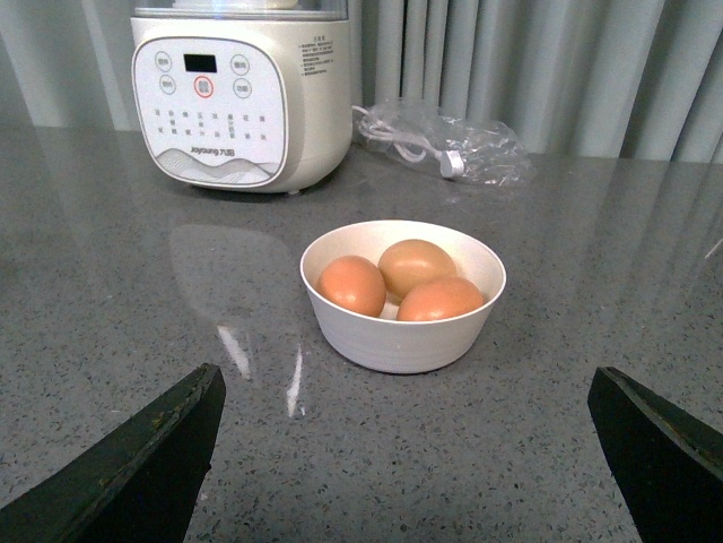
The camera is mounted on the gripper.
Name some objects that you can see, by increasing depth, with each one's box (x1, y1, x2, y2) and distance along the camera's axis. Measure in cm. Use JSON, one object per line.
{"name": "white bowl", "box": [300, 219, 506, 373], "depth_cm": 22.8}
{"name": "brown egg", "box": [397, 276, 485, 321], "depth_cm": 24.0}
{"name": "brown egg", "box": [316, 256, 386, 317], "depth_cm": 25.8}
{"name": "brown egg", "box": [378, 239, 458, 300], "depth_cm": 28.0}
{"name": "white kitchen appliance", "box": [131, 0, 352, 192], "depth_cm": 39.2}
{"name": "clear plastic bag", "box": [355, 98, 534, 186], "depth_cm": 57.7}
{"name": "white power cord", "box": [352, 105, 464, 178], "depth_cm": 63.6}

